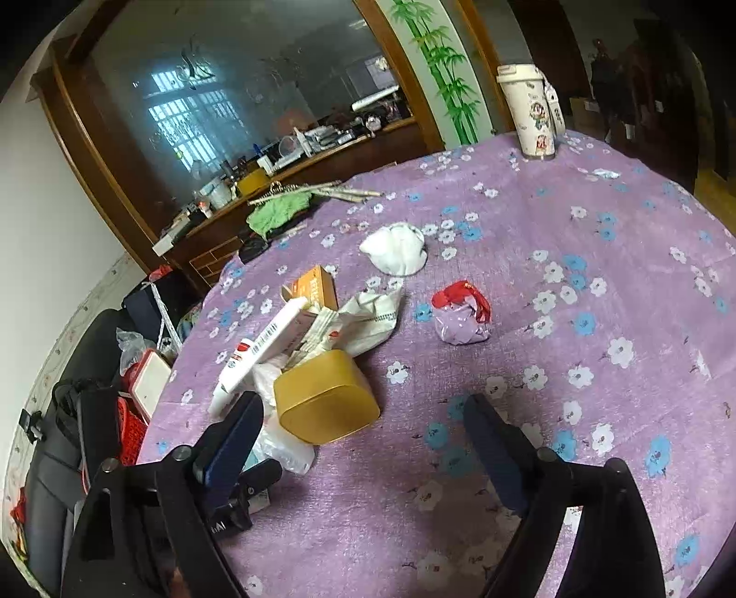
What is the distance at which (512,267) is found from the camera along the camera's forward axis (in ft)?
0.83

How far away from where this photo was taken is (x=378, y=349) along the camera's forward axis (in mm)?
256

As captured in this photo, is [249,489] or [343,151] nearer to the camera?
[249,489]

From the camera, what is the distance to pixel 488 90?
586 millimetres

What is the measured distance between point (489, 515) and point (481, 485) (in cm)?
2.2

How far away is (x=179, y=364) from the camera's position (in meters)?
0.40

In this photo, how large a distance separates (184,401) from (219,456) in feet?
1.12

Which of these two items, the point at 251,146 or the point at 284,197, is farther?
the point at 251,146

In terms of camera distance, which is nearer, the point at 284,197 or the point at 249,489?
the point at 249,489

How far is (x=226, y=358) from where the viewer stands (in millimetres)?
354

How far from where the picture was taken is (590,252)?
21.2cm

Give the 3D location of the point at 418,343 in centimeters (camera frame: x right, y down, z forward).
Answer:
(4.9, 2.3, 24.3)

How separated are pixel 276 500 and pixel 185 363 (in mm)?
312

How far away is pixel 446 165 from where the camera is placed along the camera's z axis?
1.646 ft

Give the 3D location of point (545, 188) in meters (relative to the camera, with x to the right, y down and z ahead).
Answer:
(0.265, -0.187, 0.317)

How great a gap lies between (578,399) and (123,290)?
6.239ft

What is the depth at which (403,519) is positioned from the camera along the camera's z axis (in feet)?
0.48

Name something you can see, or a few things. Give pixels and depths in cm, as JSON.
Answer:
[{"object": "small knotted bag", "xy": [460, 317], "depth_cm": 21.3}, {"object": "long white box", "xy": [275, 331], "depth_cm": 23.3}, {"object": "yellow tub", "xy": [326, 395], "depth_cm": 17.0}, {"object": "white wad", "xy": [395, 248], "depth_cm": 29.4}]
